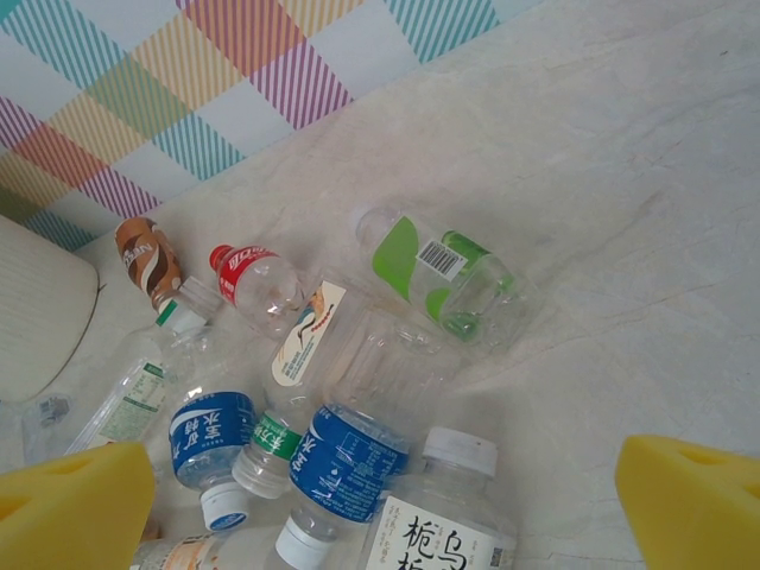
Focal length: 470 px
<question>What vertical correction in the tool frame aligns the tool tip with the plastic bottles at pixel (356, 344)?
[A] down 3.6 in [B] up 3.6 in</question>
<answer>A</answer>
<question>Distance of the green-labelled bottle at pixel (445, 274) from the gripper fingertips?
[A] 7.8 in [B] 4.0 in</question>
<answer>A</answer>
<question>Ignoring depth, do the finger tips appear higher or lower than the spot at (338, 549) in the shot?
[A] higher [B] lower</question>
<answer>A</answer>
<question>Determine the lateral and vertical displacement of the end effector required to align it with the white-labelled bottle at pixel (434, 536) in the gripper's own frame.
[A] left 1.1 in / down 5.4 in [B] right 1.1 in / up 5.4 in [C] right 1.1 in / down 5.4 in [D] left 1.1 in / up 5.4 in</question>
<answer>C</answer>
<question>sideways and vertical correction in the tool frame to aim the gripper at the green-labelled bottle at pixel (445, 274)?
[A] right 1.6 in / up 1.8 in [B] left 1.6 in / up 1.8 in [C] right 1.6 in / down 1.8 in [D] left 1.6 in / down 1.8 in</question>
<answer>C</answer>
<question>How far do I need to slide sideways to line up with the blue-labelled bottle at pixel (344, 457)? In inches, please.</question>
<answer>Left 0.7 in</answer>
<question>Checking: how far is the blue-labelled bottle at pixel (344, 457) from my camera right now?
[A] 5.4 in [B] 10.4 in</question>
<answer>B</answer>
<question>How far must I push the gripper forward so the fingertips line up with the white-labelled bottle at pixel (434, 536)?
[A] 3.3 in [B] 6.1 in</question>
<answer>A</answer>
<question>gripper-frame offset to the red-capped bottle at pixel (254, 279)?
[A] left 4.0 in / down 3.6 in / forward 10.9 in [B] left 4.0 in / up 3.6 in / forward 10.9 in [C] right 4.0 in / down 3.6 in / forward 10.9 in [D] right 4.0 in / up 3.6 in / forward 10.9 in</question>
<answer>A</answer>
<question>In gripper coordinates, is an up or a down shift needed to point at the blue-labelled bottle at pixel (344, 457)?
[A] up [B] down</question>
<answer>B</answer>
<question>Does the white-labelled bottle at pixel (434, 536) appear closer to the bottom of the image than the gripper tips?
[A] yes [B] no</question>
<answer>A</answer>
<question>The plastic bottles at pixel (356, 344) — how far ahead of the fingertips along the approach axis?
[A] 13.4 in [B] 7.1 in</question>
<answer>B</answer>
